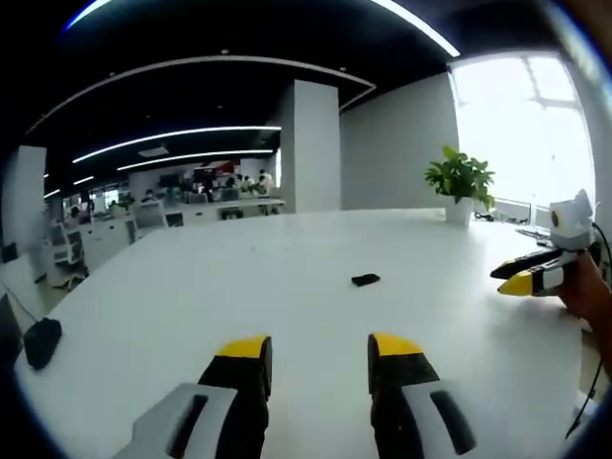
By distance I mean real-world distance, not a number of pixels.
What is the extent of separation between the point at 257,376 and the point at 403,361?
63 millimetres

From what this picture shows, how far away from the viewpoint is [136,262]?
0.379 meters

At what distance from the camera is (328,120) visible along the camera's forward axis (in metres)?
2.724

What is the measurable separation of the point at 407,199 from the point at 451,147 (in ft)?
6.105

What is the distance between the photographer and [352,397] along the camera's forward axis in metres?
0.110

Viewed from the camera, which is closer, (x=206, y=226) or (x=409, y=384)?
(x=409, y=384)

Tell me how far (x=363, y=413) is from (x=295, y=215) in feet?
3.110

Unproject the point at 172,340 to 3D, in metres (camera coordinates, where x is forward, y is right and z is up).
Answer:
(0.160, -0.139, -0.112)

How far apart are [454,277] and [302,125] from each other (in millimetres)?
2827

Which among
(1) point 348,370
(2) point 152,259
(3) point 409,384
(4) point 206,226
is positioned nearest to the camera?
(3) point 409,384

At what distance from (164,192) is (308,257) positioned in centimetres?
538.8

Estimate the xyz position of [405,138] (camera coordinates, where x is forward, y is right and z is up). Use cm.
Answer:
(239.1, 132.5, 123.1)

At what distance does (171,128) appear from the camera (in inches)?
138.98

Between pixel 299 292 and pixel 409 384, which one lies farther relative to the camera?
pixel 299 292

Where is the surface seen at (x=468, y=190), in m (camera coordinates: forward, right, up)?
(0.692, 0.696, 0.179)

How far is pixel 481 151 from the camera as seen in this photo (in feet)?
5.121

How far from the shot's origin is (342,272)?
33.4 centimetres

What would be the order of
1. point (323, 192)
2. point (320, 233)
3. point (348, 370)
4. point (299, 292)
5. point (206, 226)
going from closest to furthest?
point (348, 370)
point (299, 292)
point (320, 233)
point (206, 226)
point (323, 192)

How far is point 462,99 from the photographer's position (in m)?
1.567

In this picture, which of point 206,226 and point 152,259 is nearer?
point 152,259

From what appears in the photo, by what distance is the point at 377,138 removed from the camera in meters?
2.873

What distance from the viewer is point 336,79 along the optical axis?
2.468m

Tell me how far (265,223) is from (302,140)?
222.4 centimetres
